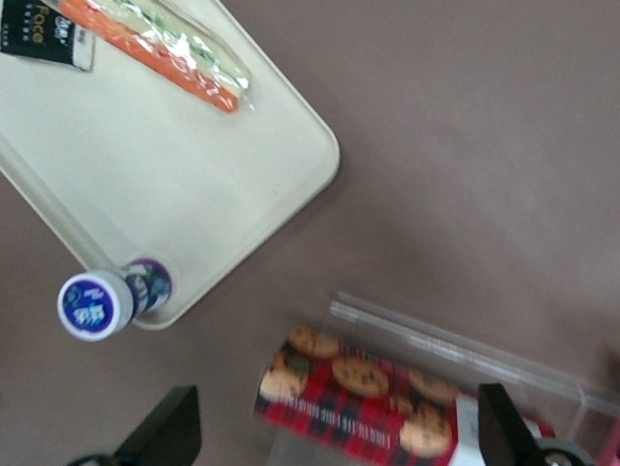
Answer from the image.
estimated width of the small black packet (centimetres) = 4.4
